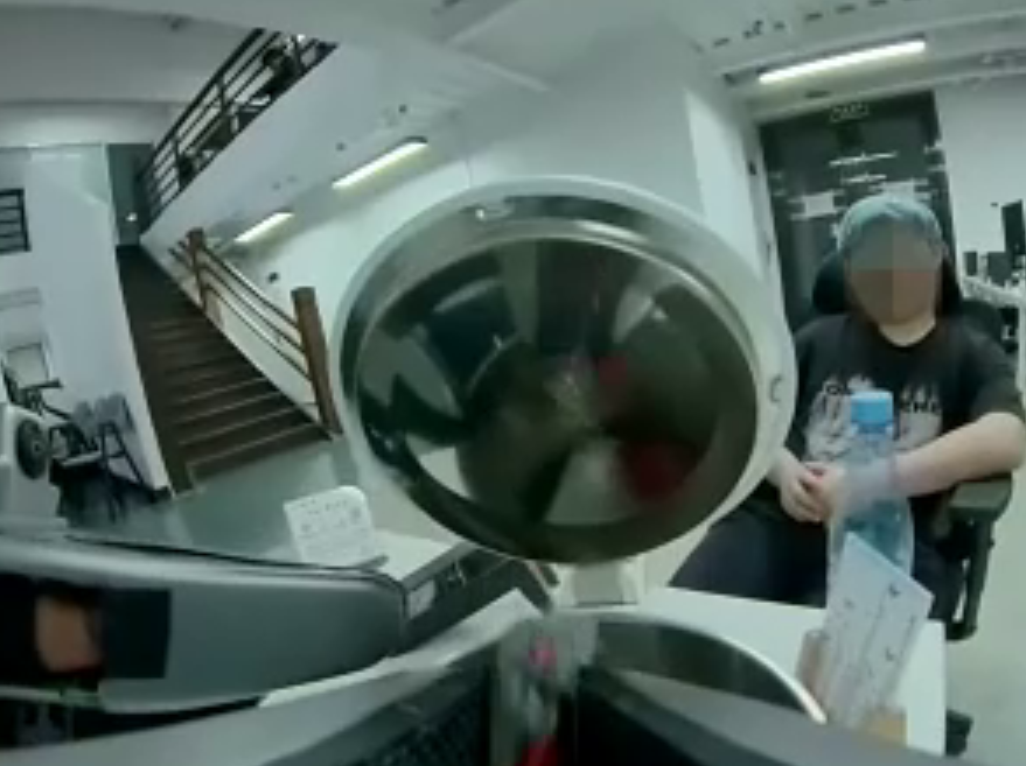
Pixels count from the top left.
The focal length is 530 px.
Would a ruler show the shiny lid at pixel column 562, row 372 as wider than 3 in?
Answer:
yep
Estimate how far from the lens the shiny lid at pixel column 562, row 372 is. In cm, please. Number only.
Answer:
13.3
